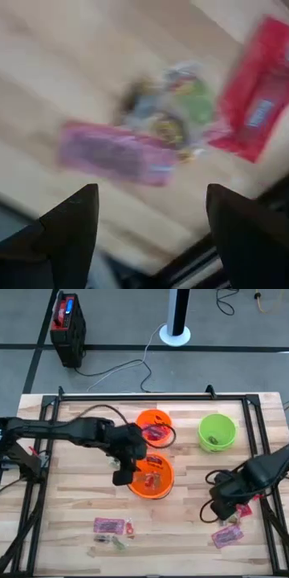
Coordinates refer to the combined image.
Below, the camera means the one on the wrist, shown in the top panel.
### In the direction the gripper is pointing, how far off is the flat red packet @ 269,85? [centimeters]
12.8 centimeters more.

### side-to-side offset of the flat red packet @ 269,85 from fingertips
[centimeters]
Roughly 9.7 centimeters right.

